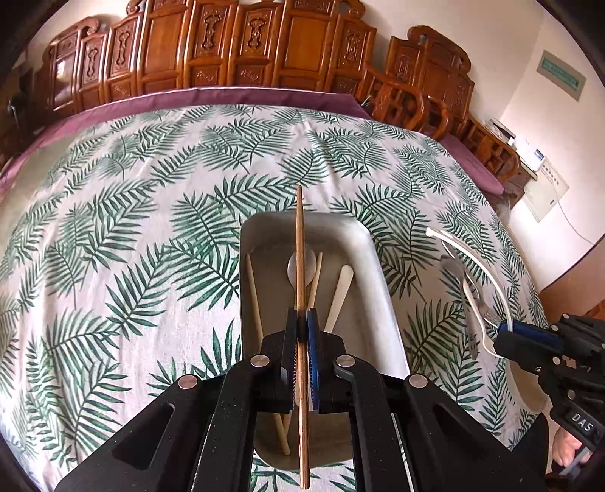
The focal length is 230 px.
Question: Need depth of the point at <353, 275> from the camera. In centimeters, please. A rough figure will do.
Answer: The camera is 25 cm from the point at <353, 275>.

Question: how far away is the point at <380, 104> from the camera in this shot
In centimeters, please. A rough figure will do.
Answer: The depth is 81 cm.

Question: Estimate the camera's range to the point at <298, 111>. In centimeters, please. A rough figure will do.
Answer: About 48 cm.

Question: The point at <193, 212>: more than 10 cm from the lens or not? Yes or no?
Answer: yes

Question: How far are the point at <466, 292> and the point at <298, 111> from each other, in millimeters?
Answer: Around 514 mm, point to point.

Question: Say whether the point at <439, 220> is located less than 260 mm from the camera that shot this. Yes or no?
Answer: no

